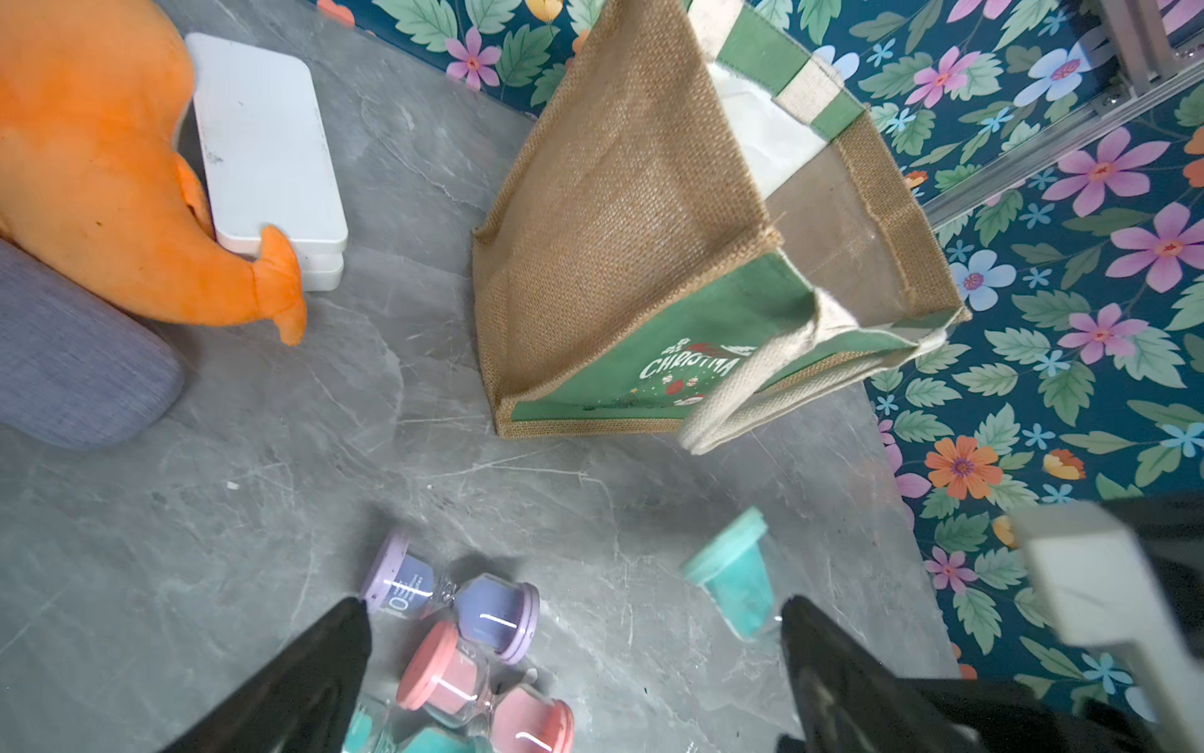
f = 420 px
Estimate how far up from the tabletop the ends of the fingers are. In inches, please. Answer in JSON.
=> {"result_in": 8.4}
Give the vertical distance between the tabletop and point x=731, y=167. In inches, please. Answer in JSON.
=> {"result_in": 9.3}
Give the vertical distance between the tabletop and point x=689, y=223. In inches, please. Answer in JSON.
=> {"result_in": 8.4}
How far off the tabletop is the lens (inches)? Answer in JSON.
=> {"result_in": 12.0}
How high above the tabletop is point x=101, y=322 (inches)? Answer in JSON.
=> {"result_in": 1.4}
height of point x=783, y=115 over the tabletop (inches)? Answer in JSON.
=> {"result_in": 8.0}
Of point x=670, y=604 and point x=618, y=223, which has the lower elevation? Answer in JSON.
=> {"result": "point x=670, y=604"}
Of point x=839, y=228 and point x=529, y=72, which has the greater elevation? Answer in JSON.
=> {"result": "point x=839, y=228"}
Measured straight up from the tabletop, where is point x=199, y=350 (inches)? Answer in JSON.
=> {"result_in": 0.0}
